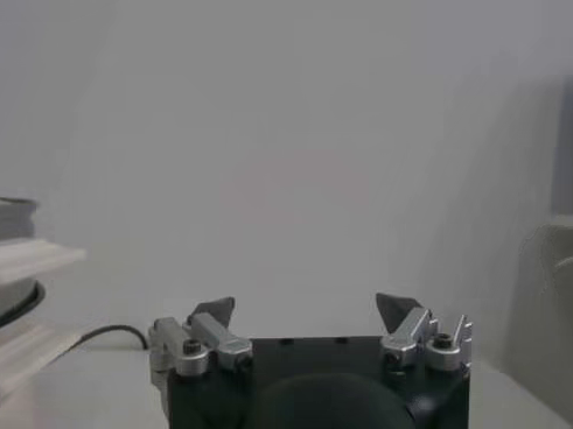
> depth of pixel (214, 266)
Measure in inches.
22.0 inches, roughly.
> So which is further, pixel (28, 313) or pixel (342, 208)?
The farther one is pixel (342, 208).
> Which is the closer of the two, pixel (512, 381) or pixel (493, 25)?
Pixel (512, 381) is closest.
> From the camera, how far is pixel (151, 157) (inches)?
Its depth is about 21.5 inches.
